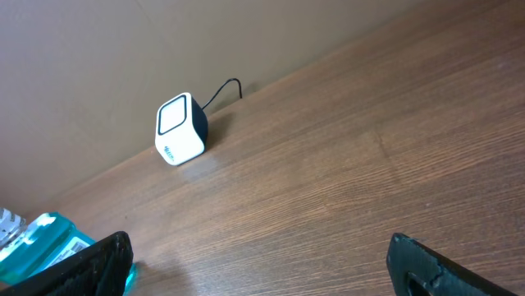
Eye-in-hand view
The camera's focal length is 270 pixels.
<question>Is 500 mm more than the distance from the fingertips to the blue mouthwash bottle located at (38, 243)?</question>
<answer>Yes.</answer>
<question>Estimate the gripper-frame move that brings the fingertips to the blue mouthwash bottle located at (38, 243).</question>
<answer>Left 237 mm, down 139 mm, forward 140 mm.</answer>
